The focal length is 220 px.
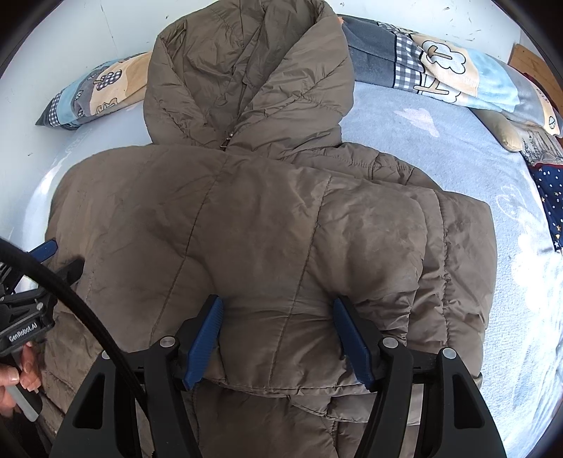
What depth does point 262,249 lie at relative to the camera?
0.118m

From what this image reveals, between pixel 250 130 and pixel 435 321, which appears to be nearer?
pixel 435 321

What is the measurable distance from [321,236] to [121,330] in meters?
0.126

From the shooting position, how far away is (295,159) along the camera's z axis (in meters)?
0.190

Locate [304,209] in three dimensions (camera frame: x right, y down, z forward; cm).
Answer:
(1.5, -1.9, 12.1)

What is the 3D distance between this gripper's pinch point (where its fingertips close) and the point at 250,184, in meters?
0.074

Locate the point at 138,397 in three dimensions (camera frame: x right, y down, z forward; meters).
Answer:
(-0.041, 0.046, 0.041)

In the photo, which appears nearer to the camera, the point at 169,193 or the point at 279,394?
the point at 279,394

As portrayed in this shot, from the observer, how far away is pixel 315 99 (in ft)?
0.601

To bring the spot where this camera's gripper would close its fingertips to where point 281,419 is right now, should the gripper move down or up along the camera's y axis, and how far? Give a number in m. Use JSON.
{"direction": "down", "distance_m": 0.068}

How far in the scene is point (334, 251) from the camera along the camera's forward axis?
112 millimetres

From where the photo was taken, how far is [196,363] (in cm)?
6.9

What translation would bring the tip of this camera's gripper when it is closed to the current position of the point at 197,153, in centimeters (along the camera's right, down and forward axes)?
(-6.1, -10.3, 1.4)

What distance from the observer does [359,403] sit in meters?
0.092

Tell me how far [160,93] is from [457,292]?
14.39 inches

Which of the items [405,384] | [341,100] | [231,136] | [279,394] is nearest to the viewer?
[405,384]

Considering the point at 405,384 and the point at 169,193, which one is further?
the point at 169,193

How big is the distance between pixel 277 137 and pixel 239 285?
0.491 ft

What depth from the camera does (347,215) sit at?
116 millimetres

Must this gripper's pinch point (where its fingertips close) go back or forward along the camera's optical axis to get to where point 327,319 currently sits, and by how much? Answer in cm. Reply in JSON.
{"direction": "back", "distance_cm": 2.3}

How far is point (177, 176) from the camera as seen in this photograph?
0.135 metres

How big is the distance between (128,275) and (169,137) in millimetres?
179

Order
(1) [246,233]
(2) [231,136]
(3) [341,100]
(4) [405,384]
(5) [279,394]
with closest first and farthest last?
(4) [405,384] < (5) [279,394] < (1) [246,233] < (3) [341,100] < (2) [231,136]

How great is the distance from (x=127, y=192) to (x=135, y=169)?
0.070 ft

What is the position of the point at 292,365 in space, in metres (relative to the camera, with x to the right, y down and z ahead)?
(0.007, 0.060, 0.093)

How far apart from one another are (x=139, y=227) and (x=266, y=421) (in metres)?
0.145

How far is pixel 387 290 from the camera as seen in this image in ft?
0.322
